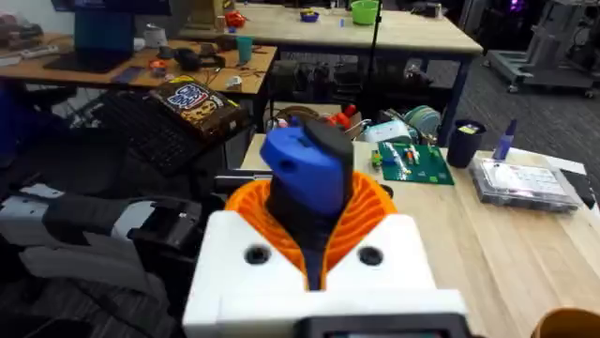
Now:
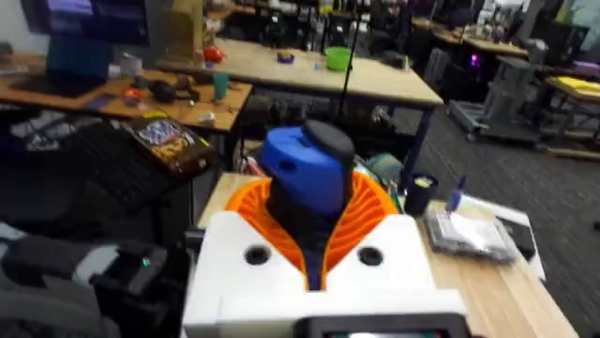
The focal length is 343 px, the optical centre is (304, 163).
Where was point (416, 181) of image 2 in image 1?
[460, 129]
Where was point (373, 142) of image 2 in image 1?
[407, 98]
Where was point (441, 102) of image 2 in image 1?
[479, 50]
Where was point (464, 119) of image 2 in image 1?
[505, 70]
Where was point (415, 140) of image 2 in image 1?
[453, 93]
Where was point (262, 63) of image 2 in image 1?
[286, 24]
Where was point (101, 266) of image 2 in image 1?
[139, 220]
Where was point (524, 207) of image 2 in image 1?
[576, 158]
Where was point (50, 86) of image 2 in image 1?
[80, 63]
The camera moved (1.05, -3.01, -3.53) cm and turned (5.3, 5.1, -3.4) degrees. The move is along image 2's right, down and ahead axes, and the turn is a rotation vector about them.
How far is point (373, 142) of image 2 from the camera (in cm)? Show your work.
In image 1: (407, 98)
Lens distortion: small
Without the rotation = (407, 98) rotated by (-5.3, -5.1, 3.4) degrees = (376, 137)
Shift in y = 137 - 142 = -5 px, too small to triangulate
Estimated depth ≈ 229.6 cm
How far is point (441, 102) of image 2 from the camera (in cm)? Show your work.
In image 1: (479, 50)
Lens distortion: small
Without the rotation = (479, 50) rotated by (-5.3, -5.1, 3.4) degrees = (444, 97)
Shift in y = 97 - 102 = -5 px, too small to triangulate
Estimated depth ≈ 223.5 cm
